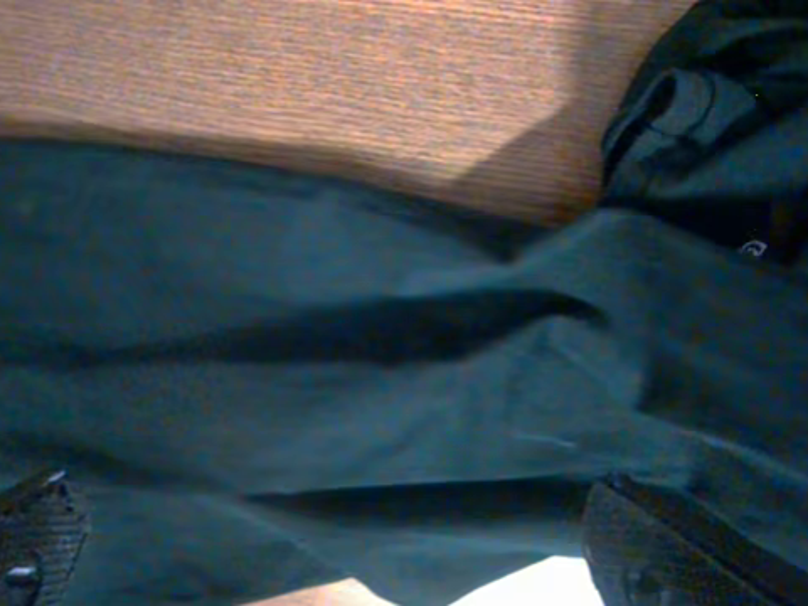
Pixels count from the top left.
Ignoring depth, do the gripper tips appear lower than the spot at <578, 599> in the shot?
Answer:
No.
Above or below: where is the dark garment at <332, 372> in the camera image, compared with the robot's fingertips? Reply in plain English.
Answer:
In the camera image, the dark garment at <332, 372> is above the robot's fingertips.
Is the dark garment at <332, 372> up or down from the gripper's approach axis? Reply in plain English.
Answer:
Move down.
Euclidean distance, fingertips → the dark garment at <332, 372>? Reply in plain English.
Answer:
7.2 inches from the fingertips.
